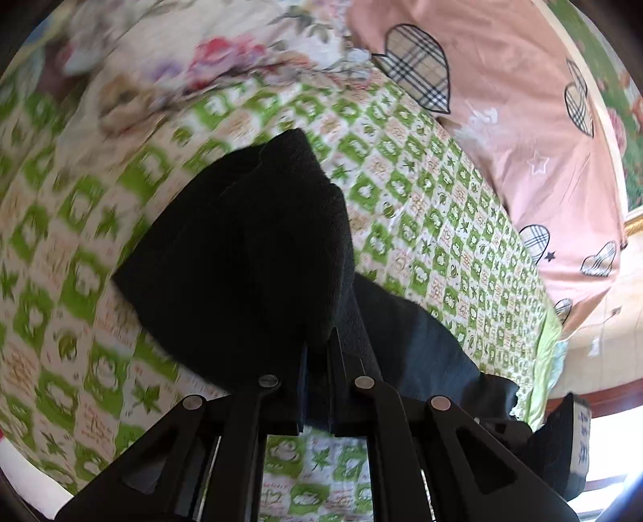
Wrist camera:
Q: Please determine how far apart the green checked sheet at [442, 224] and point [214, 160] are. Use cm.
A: 33.6 cm
